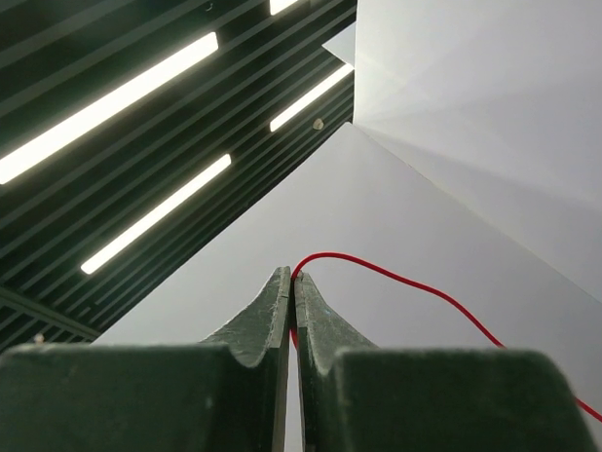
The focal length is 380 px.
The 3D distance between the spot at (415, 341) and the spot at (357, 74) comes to 0.5 m.
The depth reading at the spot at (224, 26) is 1.9 m.
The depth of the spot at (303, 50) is 2.4 m.
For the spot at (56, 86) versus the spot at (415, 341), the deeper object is the spot at (56, 86).
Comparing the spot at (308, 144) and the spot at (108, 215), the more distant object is the spot at (308, 144).
